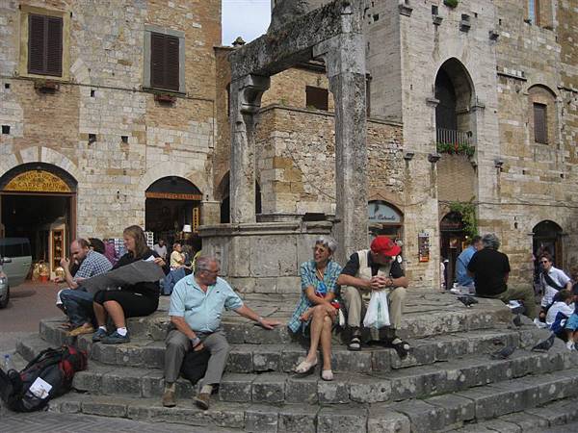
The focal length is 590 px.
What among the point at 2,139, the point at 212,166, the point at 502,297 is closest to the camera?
the point at 502,297

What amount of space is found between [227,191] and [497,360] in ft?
53.0

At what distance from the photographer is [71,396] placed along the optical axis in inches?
230

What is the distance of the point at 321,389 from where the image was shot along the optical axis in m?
5.33

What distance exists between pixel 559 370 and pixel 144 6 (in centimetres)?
1771

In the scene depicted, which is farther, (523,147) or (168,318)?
(523,147)

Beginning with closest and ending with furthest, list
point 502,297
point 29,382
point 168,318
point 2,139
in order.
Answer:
point 29,382
point 168,318
point 502,297
point 2,139

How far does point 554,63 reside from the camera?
83.3 ft

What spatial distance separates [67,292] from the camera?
7211 mm

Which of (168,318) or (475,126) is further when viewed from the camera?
(475,126)

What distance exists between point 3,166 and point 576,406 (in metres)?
16.4

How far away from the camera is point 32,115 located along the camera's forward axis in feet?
59.0

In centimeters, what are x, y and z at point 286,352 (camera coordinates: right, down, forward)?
(-2, 134, 582)

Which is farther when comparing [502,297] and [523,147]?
[523,147]

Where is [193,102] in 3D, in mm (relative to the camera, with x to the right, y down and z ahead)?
(-3384, -4030, 20922)

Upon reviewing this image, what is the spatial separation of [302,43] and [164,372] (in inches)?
217

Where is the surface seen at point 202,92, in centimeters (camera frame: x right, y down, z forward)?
(-308, -443, 2120)

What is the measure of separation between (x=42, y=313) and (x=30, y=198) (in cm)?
1012

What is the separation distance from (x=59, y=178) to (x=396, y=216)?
1089 cm

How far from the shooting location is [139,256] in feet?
22.6

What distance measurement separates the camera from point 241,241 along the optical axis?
338 inches

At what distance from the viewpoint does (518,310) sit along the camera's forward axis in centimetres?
863

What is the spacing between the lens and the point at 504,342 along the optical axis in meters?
6.78
